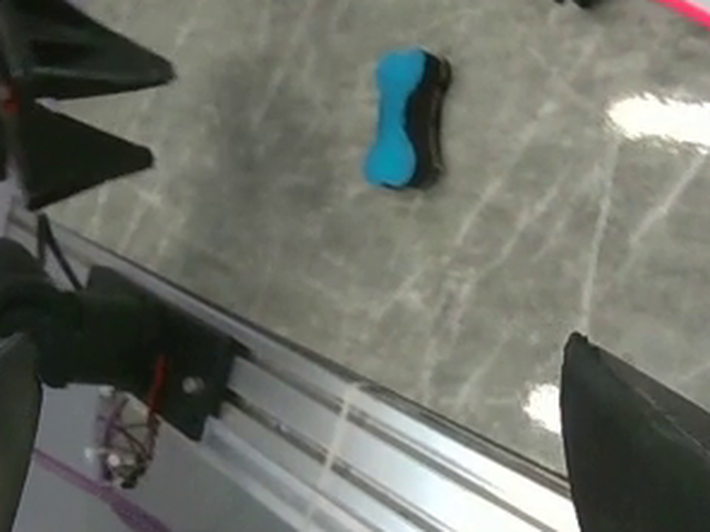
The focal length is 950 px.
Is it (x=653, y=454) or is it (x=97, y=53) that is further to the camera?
(x=97, y=53)

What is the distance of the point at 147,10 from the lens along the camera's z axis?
0.749 meters

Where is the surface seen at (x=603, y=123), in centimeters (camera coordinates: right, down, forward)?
(11.0, -6.3, 41.8)

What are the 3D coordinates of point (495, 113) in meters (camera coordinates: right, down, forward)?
(0.069, -0.075, 0.465)

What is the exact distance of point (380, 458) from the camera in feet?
1.604

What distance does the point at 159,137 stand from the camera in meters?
0.704

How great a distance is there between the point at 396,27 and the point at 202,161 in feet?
0.633

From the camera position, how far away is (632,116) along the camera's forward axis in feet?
1.339

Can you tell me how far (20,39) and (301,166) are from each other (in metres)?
0.181

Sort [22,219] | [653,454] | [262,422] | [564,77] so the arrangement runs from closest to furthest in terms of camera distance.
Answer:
[653,454] → [564,77] → [262,422] → [22,219]

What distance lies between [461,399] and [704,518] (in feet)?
1.206

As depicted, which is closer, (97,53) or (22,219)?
(97,53)

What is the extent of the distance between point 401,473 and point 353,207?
15.0 cm

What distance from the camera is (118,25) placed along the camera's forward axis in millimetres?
783

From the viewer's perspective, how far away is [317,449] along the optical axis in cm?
52.3

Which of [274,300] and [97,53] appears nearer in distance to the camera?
[97,53]

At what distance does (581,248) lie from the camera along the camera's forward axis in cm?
41.8

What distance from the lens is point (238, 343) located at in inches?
23.31

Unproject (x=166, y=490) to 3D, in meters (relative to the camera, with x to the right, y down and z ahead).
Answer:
(-0.126, 0.149, 0.628)

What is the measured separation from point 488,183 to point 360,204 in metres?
0.090

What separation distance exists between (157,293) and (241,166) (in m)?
0.121

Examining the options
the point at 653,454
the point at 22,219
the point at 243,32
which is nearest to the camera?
the point at 653,454

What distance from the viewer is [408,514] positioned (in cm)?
46.8
